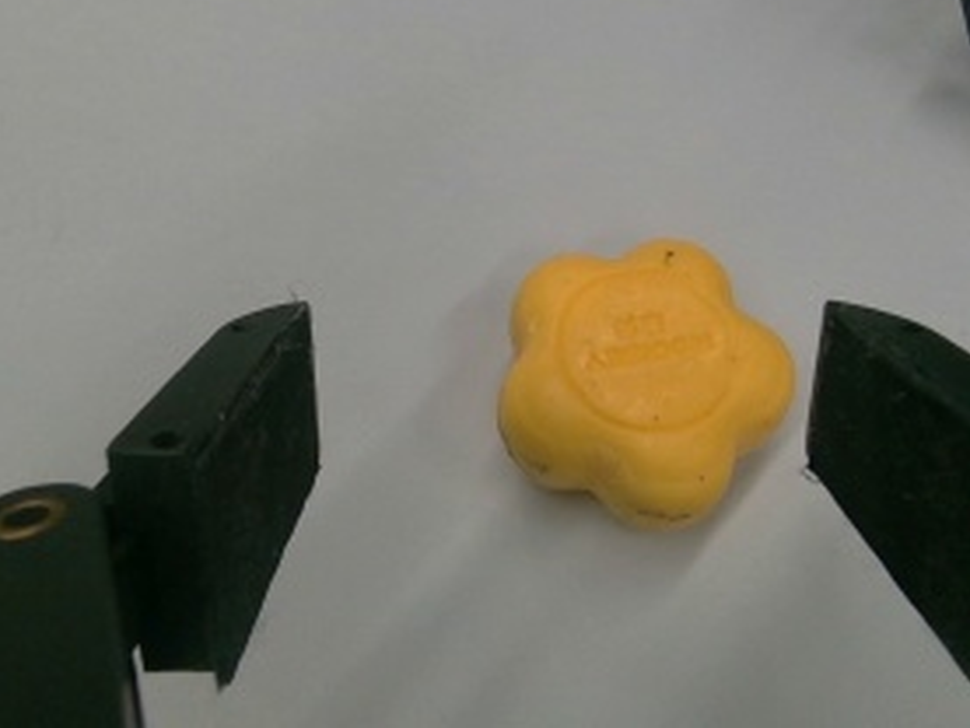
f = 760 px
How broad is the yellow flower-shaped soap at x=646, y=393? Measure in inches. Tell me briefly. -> Side to side, the width of the yellow flower-shaped soap at x=646, y=393 is about 2.3 in.
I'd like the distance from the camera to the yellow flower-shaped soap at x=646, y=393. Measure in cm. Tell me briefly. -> The yellow flower-shaped soap at x=646, y=393 sits 15.4 cm from the camera.
